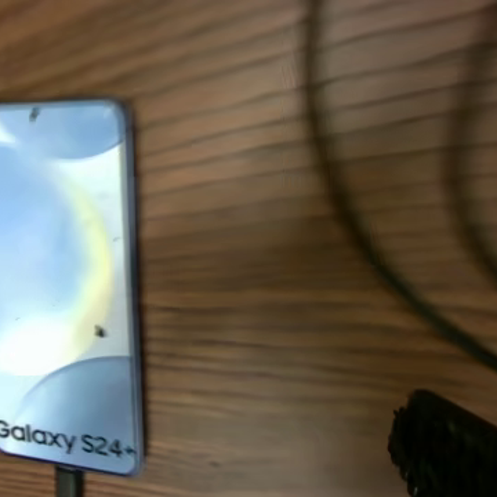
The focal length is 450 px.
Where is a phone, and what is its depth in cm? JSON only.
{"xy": [46, 151], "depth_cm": 17.4}
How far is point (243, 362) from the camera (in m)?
0.181
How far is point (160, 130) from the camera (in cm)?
17.1
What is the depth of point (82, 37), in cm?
17.1
